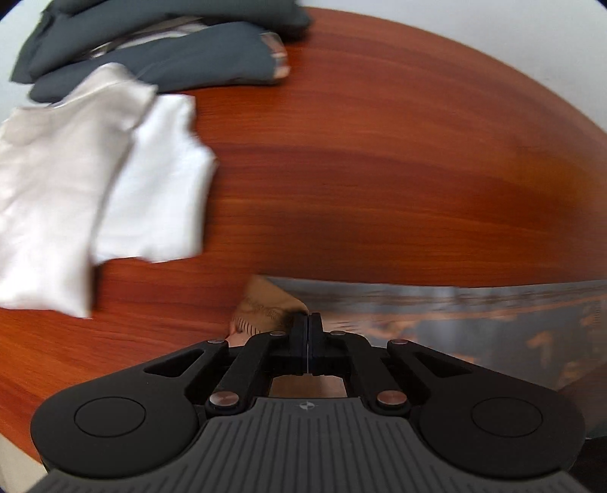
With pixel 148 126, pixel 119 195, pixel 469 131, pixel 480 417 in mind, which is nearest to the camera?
pixel 480 417

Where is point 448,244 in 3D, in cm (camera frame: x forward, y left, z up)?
(24.0, -12.8, 0.5)

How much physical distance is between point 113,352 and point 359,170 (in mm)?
267

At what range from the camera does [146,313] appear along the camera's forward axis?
0.634ft

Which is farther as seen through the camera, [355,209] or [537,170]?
[537,170]

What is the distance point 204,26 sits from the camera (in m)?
0.24

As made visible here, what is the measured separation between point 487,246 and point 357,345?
0.22 metres

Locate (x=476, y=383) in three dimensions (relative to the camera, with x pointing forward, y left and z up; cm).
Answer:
(6.1, -4.5, -3.6)

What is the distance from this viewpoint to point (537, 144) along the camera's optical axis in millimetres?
320

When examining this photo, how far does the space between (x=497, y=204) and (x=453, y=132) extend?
10.1 centimetres

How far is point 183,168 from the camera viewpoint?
0.20m

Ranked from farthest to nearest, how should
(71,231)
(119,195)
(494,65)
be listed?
(494,65)
(119,195)
(71,231)

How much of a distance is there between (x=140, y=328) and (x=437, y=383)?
209 mm

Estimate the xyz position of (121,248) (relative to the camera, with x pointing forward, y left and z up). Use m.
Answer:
(0.180, 0.140, 0.002)

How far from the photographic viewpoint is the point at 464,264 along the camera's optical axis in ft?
0.77

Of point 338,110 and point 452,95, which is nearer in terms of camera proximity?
point 338,110

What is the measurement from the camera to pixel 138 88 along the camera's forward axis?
0.683 feet

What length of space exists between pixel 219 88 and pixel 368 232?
0.23 m

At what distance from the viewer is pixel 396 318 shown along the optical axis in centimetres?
21.2

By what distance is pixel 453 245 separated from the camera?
9.47 inches

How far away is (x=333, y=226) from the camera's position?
23.3 centimetres

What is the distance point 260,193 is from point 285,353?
0.540 feet
